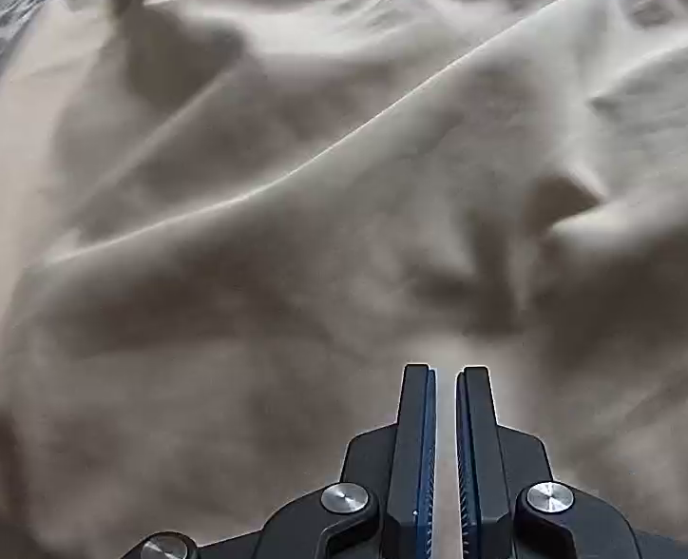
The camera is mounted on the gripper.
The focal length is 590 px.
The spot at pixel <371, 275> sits 17 cm from the camera.
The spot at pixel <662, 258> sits 14 cm from the camera.
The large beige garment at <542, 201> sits 16 cm from the camera.
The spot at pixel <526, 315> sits 15 cm from the camera.
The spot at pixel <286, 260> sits 18 cm from the camera.
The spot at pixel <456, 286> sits 16 cm from the camera.
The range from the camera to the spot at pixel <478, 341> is 16 cm.
